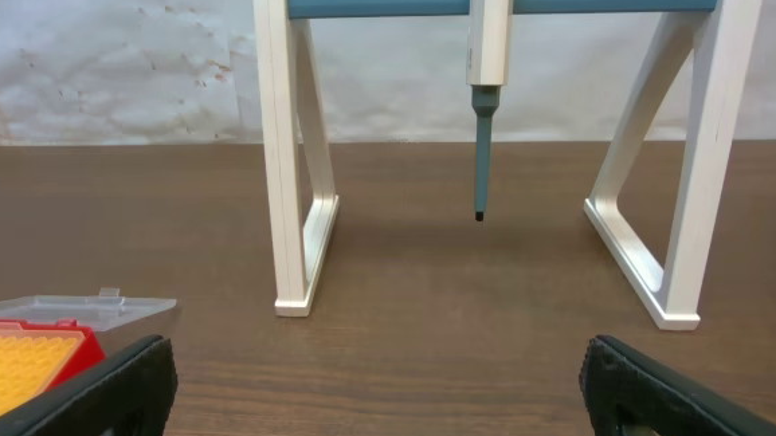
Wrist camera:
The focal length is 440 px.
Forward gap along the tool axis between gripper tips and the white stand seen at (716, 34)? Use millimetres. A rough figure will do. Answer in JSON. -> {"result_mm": 202}
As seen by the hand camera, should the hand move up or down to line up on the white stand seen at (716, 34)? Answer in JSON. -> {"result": "up"}
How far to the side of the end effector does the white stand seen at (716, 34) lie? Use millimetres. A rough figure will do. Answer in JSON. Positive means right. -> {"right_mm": 193}
